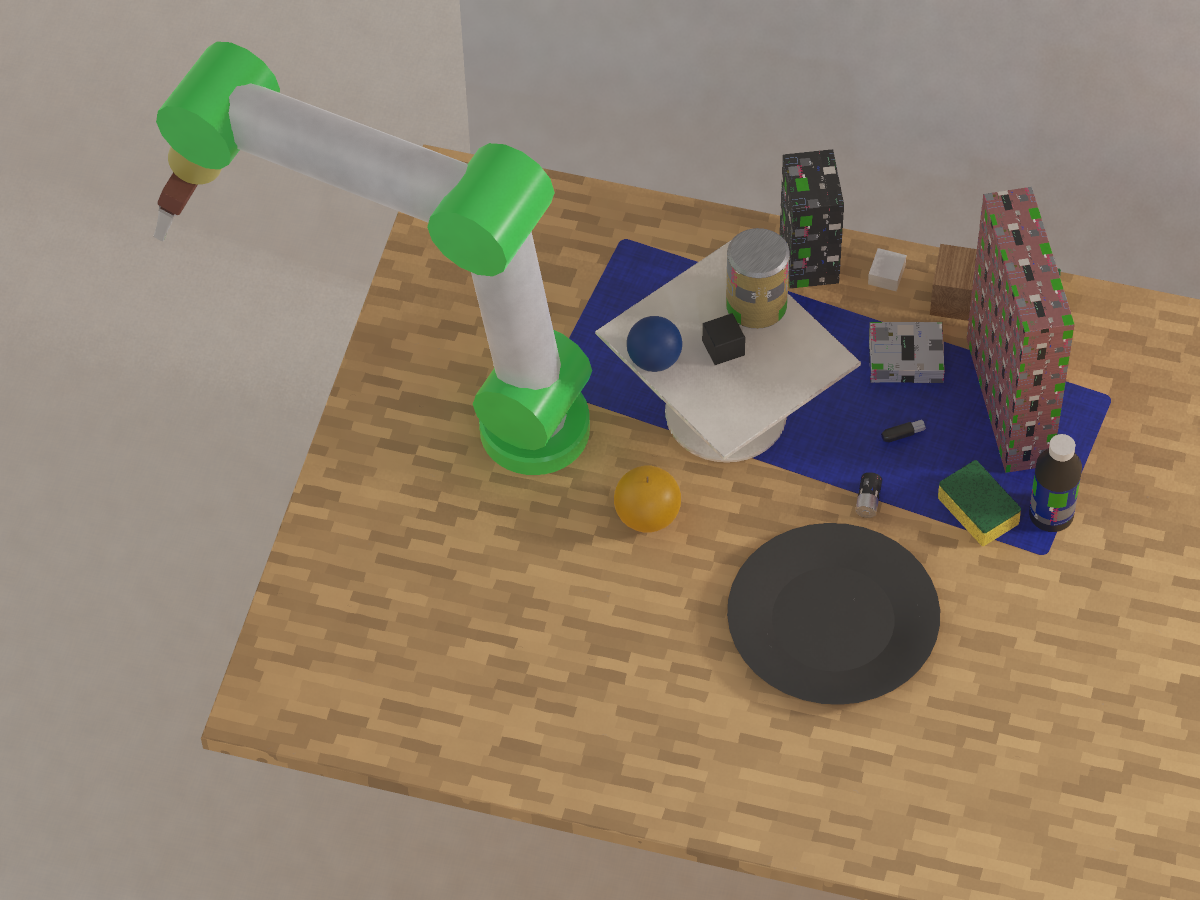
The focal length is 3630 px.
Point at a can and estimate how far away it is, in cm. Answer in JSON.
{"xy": [757, 278], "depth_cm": 428.2}
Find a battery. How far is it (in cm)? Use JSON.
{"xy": [868, 495], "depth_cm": 437.1}
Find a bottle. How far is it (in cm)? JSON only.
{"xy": [1055, 485], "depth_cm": 428.5}
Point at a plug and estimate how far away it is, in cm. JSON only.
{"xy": [902, 431], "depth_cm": 443.6}
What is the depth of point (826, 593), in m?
4.321
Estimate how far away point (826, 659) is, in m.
4.270
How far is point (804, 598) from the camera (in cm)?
431.7
